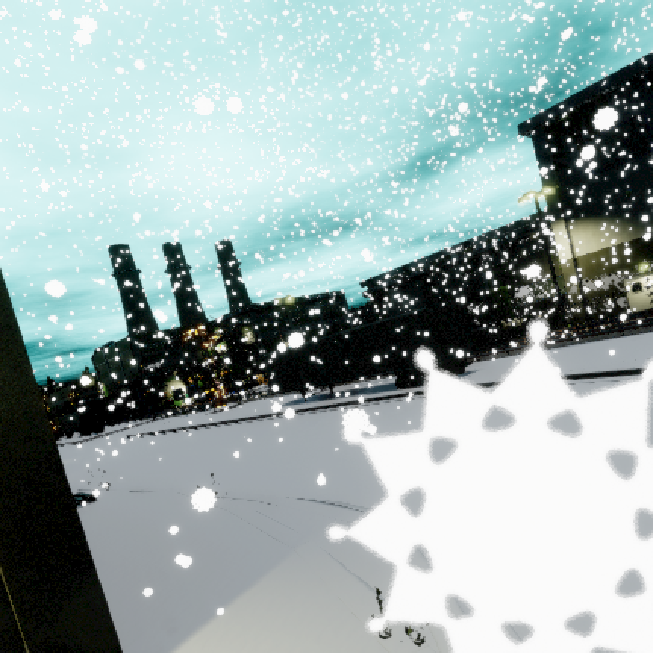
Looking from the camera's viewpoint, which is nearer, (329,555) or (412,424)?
(329,555)

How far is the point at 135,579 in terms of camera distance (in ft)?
26.1

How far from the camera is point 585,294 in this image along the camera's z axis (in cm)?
3555

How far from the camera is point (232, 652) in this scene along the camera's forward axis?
4.89 meters

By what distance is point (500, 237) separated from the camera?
5023 cm

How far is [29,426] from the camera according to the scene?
494 cm

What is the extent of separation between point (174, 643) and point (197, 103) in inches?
219

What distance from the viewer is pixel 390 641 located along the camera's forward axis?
4194mm

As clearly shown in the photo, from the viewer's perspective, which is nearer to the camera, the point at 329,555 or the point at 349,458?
the point at 329,555

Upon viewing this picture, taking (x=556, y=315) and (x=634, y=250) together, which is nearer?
(x=634, y=250)

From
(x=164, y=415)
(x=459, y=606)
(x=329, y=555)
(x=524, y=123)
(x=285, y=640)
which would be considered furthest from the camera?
(x=164, y=415)

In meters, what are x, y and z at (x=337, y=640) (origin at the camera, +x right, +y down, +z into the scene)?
(0.12, 3.12, 4.52)

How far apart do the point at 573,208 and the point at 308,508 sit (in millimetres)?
34801

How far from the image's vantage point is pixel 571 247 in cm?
3577

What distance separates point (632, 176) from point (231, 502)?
34.5 m

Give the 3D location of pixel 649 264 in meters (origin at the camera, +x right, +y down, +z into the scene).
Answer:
(20.84, -3.92, 29.59)

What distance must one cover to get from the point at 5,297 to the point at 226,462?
14397mm

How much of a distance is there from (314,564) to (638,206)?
35.6 metres

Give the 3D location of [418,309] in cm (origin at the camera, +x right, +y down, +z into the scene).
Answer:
(443, -67, 2242)

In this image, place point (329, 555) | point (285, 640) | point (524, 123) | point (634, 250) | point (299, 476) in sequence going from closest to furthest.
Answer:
point (285, 640) < point (329, 555) < point (299, 476) < point (634, 250) < point (524, 123)

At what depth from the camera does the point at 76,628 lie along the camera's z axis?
187 inches

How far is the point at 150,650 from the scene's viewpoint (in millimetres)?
5464

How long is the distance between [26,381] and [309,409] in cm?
2279
